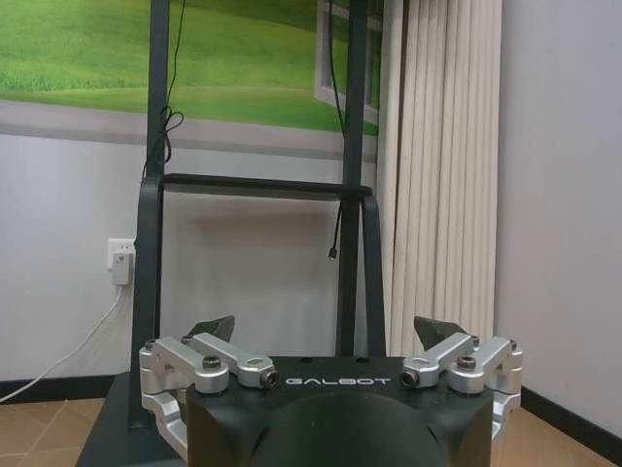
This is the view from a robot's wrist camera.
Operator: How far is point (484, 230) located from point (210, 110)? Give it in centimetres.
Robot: about 78.6 centimetres
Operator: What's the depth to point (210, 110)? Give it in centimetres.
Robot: about 84.7 centimetres
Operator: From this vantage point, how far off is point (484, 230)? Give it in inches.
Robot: about 35.7 inches
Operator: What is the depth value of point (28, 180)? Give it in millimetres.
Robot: about 759 millimetres
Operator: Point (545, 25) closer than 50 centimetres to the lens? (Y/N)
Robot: N
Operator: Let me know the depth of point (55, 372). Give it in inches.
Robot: about 30.8 inches
